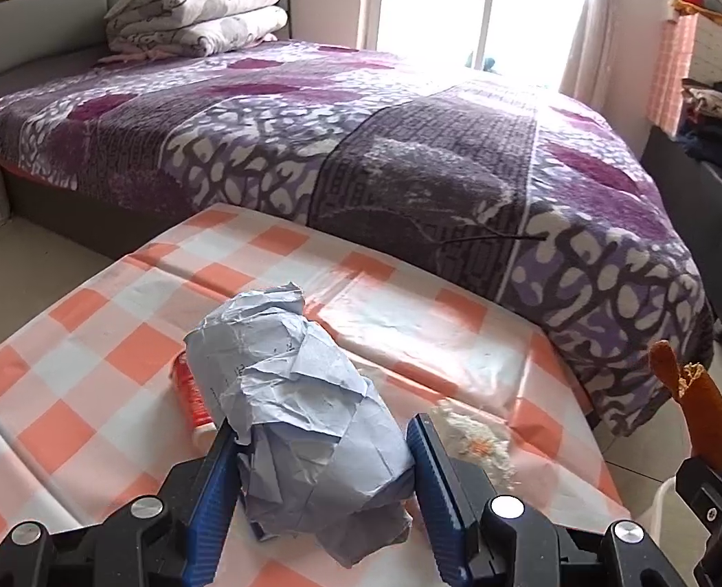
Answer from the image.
Which object, the surface at x=260, y=24 or the surface at x=323, y=69, has more distance to the camera? the surface at x=260, y=24
camera to the surface at x=412, y=558 longer than camera to the surface at x=640, y=408? Write 1 for yes and 0 for no. 0
If I'm looking through this camera, how far away is the surface at x=89, y=130? around 67.1 cm
distance camera the surface at x=92, y=196 around 75.6 cm
What is the distance between the camera and the surface at x=549, y=338? around 48.6 cm
Any idea how far the surface at x=549, y=338 is from the surface at x=640, y=408? around 15.1 cm
